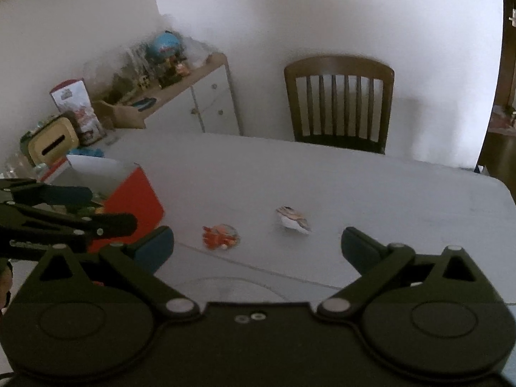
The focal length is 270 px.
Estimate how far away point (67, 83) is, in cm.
63.4
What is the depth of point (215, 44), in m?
1.157
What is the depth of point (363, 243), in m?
0.101
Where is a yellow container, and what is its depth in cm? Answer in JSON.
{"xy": [53, 141], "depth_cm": 62.1}
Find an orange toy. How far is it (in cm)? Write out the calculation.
Pixel: (221, 237)
Opposite edges: (202, 237), (239, 236)
Span in pixels = sqrt((239 - 202)^2 + (237 - 236)^2) = 37 px
Physical span: about 5.5 cm
Distance from the camera = focal length * physical span / span in pixels = 270 * 5.5 / 37 = 40.1 cm
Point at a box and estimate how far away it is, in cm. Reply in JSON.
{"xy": [133, 199], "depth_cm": 36.8}
